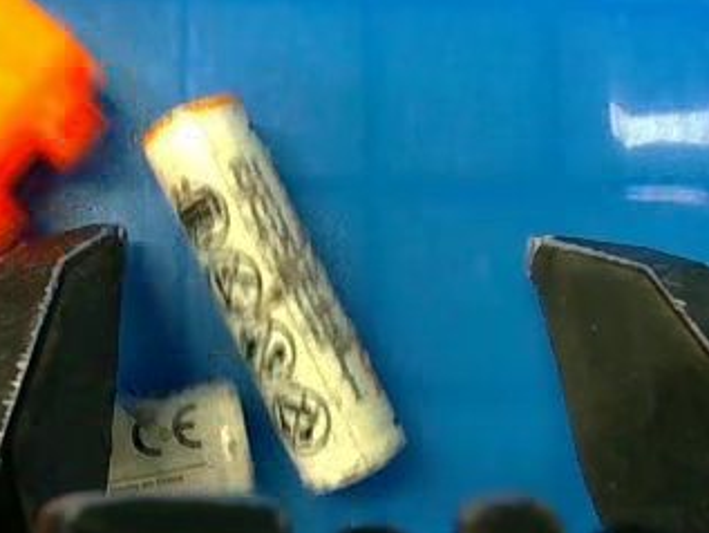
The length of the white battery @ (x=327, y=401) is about 1.9 inches.
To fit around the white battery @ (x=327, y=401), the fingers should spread 0.5 inches.
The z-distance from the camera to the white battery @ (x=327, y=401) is 3.9 inches.
